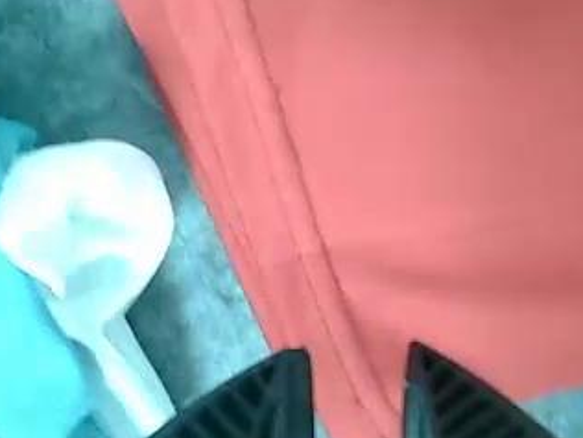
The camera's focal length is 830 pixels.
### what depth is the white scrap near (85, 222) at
Roughly 0.189 m.

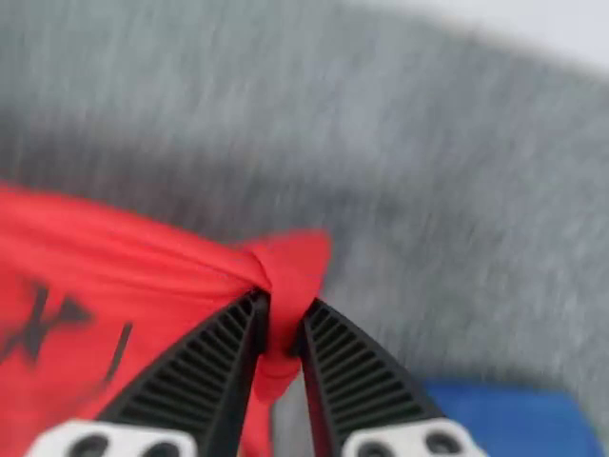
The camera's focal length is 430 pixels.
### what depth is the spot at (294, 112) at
Roughly 0.276 m.

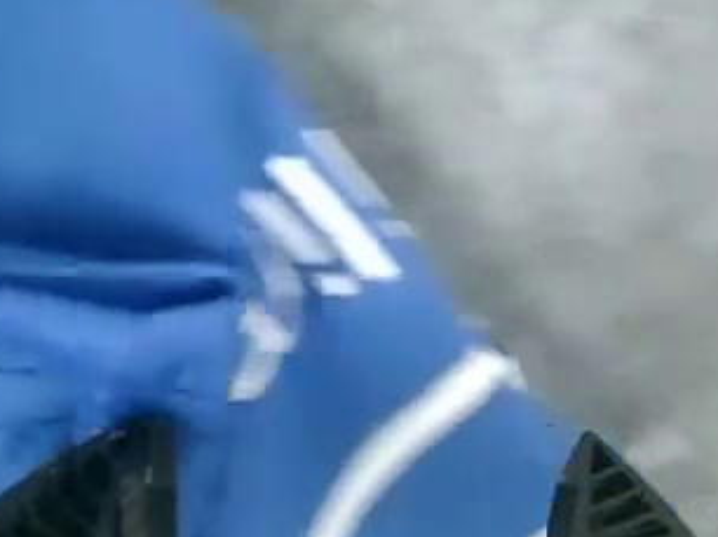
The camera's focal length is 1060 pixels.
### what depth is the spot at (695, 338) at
Roughly 0.174 m.

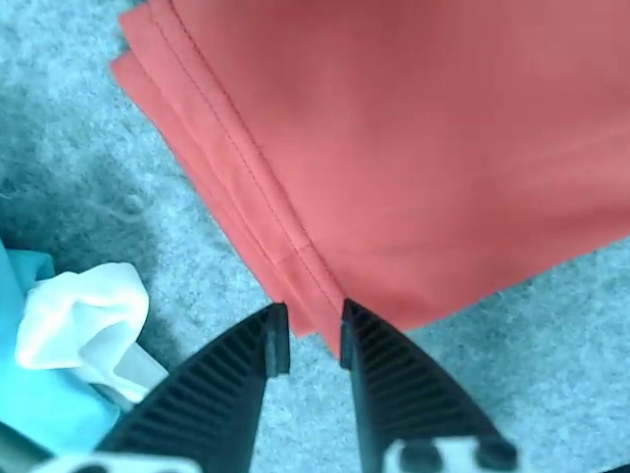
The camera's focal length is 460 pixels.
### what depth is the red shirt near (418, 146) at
Roughly 0.175 m.

